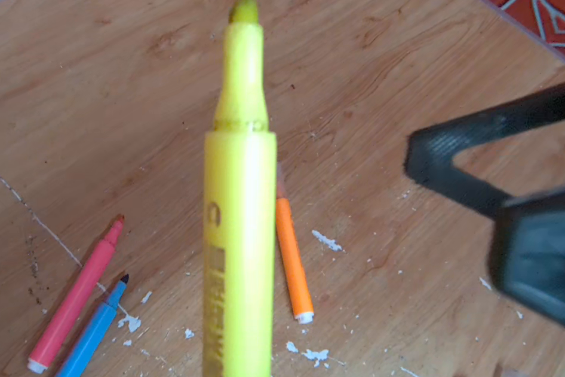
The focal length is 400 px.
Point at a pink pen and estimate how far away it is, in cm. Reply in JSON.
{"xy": [41, 358], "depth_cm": 28.4}
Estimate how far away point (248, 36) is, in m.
0.079
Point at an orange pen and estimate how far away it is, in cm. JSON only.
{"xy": [288, 243], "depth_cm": 33.5}
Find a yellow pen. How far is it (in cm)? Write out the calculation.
Pixel: (240, 148)
Edges: (203, 279), (273, 280)
Size in pixels = √((273 - 203)² + (280 - 279)²) = 70 px
Actual size ≈ 1.4 cm
Distance from the camera = focal length · actual size / size in pixels = 400 · 1.4 / 70 = 8.0 cm
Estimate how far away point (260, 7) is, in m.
0.470
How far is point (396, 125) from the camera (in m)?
0.412
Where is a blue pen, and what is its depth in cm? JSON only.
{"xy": [77, 360], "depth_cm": 28.5}
